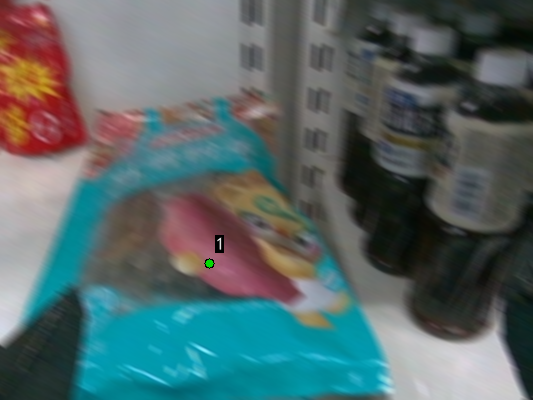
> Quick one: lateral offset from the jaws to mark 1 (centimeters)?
left: 2.9 cm
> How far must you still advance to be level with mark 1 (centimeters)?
approximately 17.8 cm
